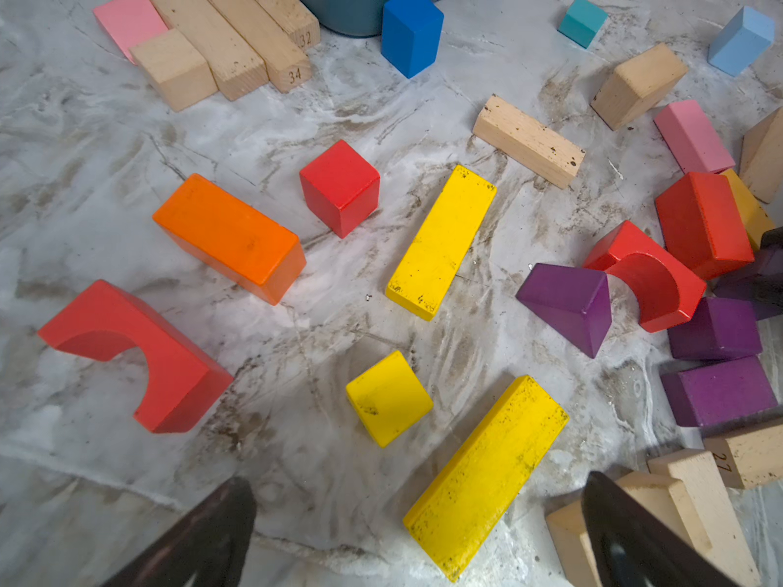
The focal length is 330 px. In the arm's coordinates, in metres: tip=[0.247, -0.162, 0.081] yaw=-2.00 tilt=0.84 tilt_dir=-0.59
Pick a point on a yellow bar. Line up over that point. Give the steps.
Yellow bar: pixel (451, 520)
Spot straight below the gripper: (393, 468)
Gap right in the picture ≈ 0.024 m
Gap up in the picture ≈ -0.018 m
Picture right, in the arm's axes = (cos(yaw), sin(yaw)) = (cos(-2.00), sin(-2.00)) = (-0.416, -0.909)
Picture up, in the arm's axes = (-sin(yaw), cos(yaw)) = (0.909, -0.416)
Move = gap right × picture right + gap up × picture up = 0.024 × (-0.416, -0.909) + (-0.018) × (0.909, -0.416) = (-0.026, -0.014) m
Goal = tip + move = (0.247, -0.162) + (-0.026, -0.014) = (0.221, -0.176) m
Distance to move = √((-0.026)² + (-0.014)²) = 0.030 m
Lined up already (within 0.02 m)? 0.030 ≥ 0.02, so no
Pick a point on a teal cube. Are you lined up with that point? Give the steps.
Teal cube: pixel (582, 31)
Spot straight below the gripper: (393, 468)
Gap right in the picture ≈ 0.141 m
Gap up in the picture ≈ 0.297 m
Picture right, in the arm's axes = (cos(yaw), sin(yaw)) = (cos(-2.00), sin(-2.00)) = (-0.416, -0.909)
Picture up, in the arm's axes = (-sin(yaw), cos(yaw)) = (0.909, -0.416)
Move = gap right × picture right + gap up × picture up = 0.141 × (-0.416, -0.909) + 0.297 × (0.909, -0.416) = (0.211, -0.252) m
Goal = tip + move = (0.247, -0.162) + (0.211, -0.252) = (0.458, -0.414) m
Distance to move = √(0.211² + (-0.252)²) = 0.329 m
Lined up (within 0.02 m)? 0.329 ≥ 0.02, so no
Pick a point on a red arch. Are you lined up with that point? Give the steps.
Red arch: pixel (105, 323)
Spot straight below the gripper: (393, 468)
Gap right in the picture ≈ -0.116 m
Gap up in the picture ≈ 0.052 m
Picture right, in the arm's axes = (cos(yaw), sin(yaw)) = (cos(-2.00), sin(-2.00)) = (-0.416, -0.909)
Picture up, in the arm's axes = (-sin(yaw), cos(yaw)) = (0.909, -0.416)
Move = gap right × picture right + gap up × picture up = -0.116 × (-0.416, -0.909) + 0.052 × (0.909, -0.416) = (0.096, 0.084) m
Goal = tip + move = (0.247, -0.162) + (0.096, 0.084) = (0.343, -0.078) m
Distance to move = √(0.096² + 0.084²) = 0.128 m
Lined up (within 0.02 m)? 0.128 ≥ 0.02, so no
